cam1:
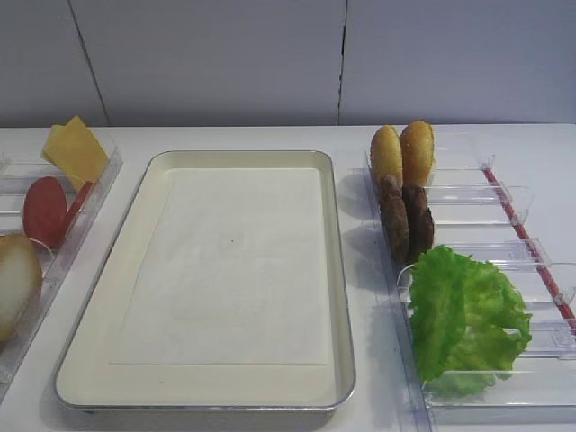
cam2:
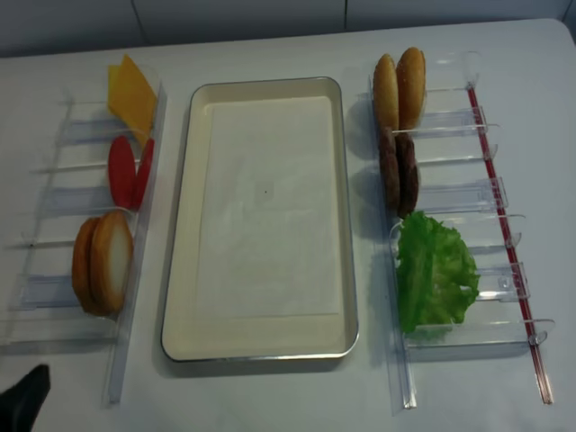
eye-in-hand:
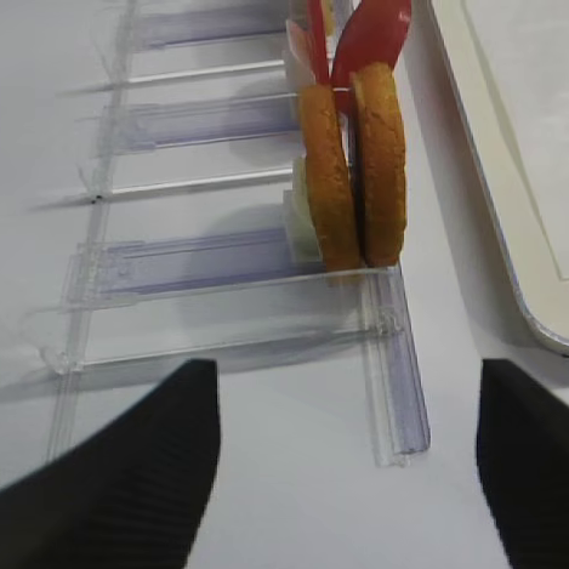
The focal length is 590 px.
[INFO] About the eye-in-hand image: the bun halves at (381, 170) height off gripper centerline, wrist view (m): up by 0.016
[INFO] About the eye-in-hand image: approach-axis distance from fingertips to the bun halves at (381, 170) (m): 0.143
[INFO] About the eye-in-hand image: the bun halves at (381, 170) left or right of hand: right
